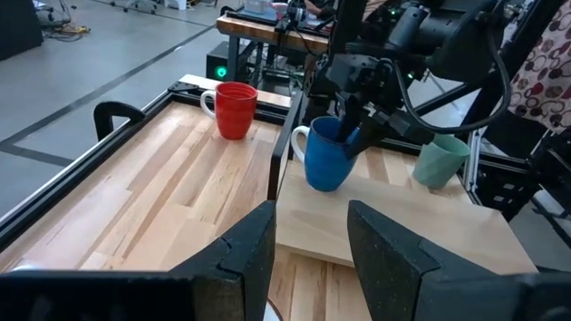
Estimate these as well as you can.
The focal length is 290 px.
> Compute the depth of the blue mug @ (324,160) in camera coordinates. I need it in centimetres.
45.1 cm
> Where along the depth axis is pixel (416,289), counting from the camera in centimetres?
6.1 cm
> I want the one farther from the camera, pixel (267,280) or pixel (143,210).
Pixel (143,210)
